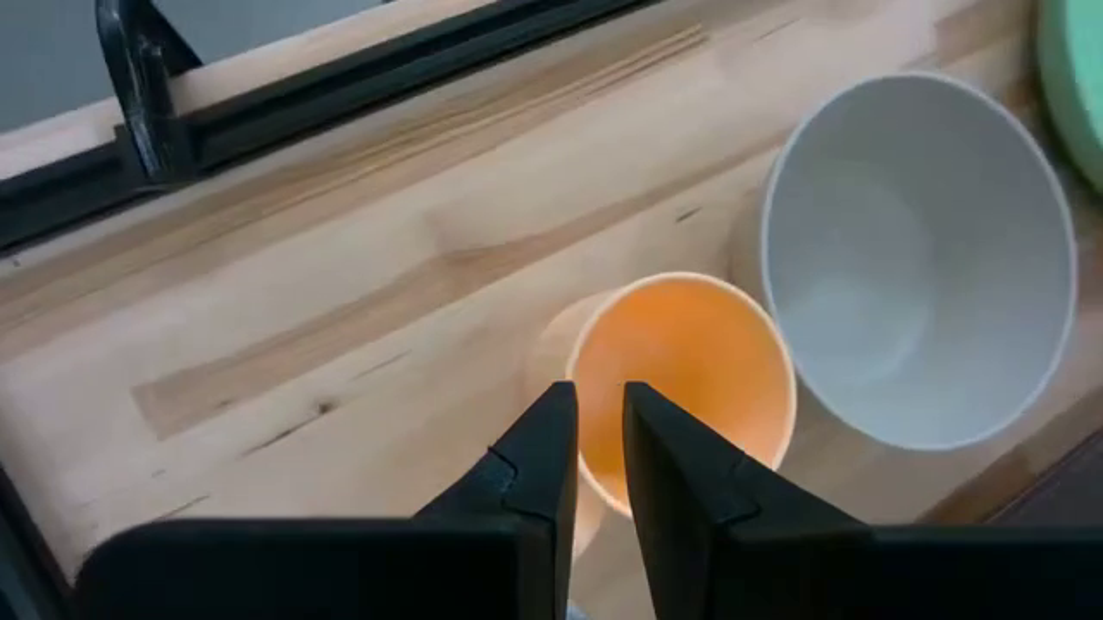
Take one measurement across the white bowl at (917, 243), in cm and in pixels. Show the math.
True size ≈ 16.7 cm
Edge pixels: (837, 95), (1003, 427)
Apparent size = √((1003 - 837)² + (427 - 95)²) = 371 px
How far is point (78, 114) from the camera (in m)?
0.230
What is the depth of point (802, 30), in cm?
31.5
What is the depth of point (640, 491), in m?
0.090
